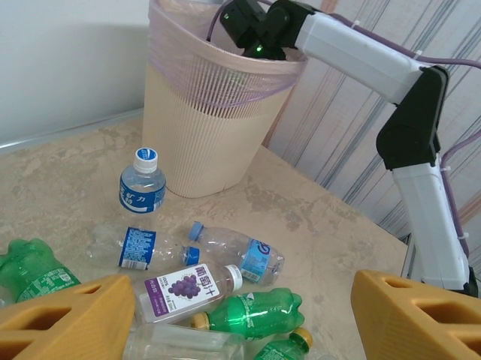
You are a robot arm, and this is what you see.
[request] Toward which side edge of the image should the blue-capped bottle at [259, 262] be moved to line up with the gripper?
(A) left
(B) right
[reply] A
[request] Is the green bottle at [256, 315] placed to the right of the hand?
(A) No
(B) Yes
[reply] B
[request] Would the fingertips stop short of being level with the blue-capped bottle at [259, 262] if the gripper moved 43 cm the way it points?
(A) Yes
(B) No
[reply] B
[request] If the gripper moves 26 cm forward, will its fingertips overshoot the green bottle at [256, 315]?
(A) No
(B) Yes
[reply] B
